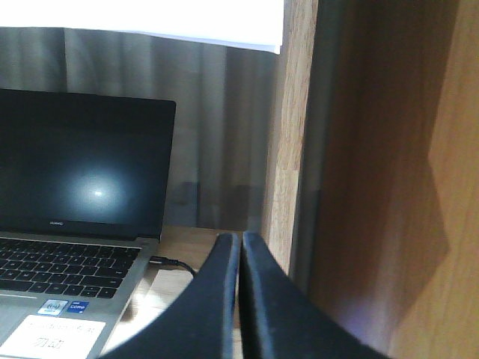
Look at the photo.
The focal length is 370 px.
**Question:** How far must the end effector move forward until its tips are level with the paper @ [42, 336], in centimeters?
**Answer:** 16.7 cm

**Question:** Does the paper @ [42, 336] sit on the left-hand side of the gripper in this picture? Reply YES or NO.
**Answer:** YES

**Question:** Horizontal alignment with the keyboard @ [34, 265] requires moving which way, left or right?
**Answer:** left

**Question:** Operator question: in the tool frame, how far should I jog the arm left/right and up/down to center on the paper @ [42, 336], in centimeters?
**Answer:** 17.9 cm left, 20.0 cm down

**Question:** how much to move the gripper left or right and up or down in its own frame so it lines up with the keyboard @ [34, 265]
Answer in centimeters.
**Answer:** 24.5 cm left, 20.4 cm down

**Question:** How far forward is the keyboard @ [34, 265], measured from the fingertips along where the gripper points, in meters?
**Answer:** 0.282 m

